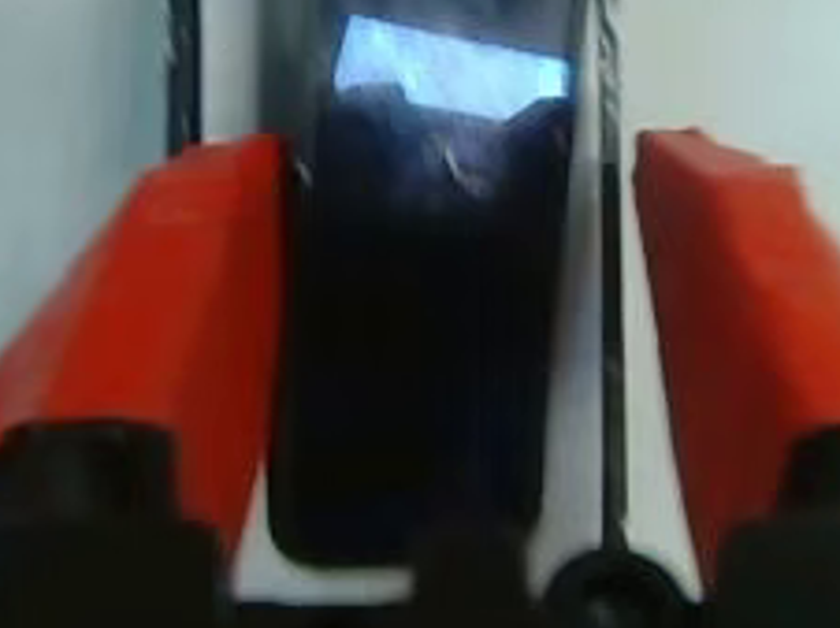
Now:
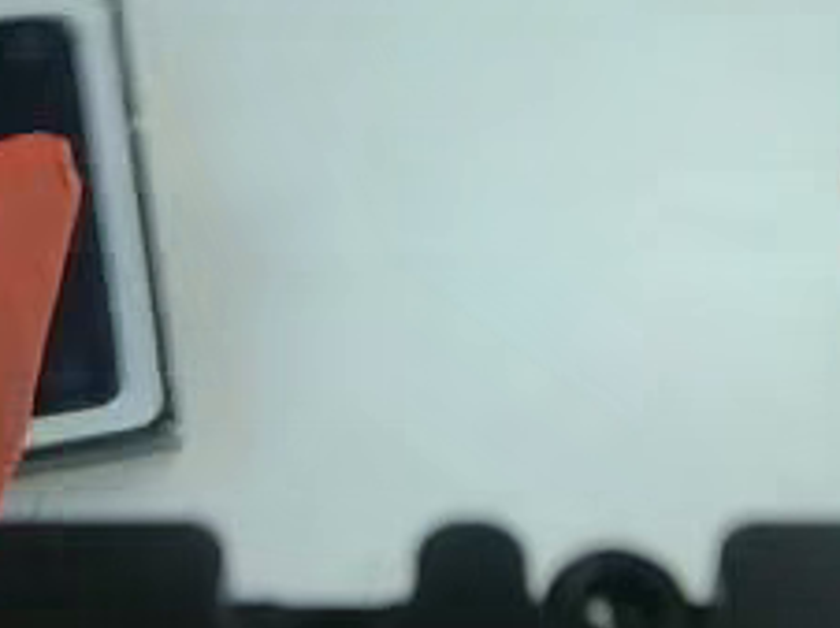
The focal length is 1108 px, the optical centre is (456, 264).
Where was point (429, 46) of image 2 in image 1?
out of view
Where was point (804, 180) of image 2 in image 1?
out of view
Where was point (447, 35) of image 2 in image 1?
out of view
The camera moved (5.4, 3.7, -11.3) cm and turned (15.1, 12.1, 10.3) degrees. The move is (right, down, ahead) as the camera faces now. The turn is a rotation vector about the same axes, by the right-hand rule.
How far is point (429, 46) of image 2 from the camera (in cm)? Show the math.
Same point in image 1: out of view, so can't triangulate
Depth by eye ≈ 29.2 cm
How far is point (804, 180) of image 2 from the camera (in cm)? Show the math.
Same point in image 1: out of view, so can't triangulate
Depth by eye ≈ 30.5 cm
